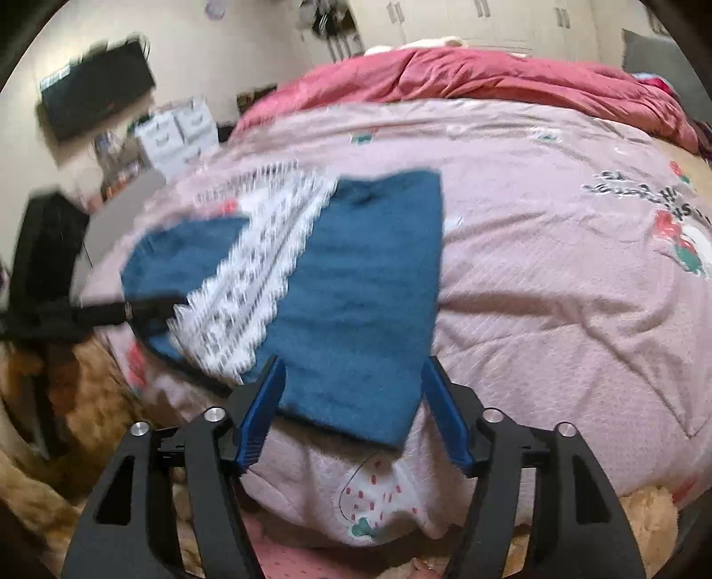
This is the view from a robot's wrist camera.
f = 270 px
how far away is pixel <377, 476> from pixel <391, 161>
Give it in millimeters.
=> Roughly 341 mm.
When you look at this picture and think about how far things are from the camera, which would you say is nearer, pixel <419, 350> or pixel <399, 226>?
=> Closer: pixel <419, 350>
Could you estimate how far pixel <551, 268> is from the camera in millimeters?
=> I'd estimate 148 mm.
